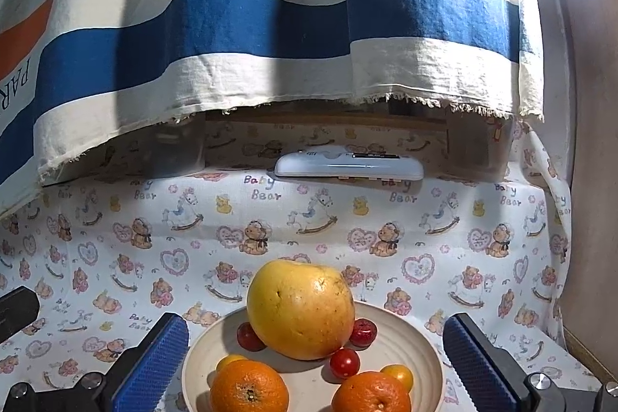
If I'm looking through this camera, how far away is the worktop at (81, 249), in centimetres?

30.5 centimetres

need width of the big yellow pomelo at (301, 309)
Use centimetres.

8.5 centimetres

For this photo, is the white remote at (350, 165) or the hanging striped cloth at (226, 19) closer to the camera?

the hanging striped cloth

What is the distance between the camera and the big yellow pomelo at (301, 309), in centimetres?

21.3 centimetres

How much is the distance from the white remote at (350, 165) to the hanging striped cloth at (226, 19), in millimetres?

168 millimetres

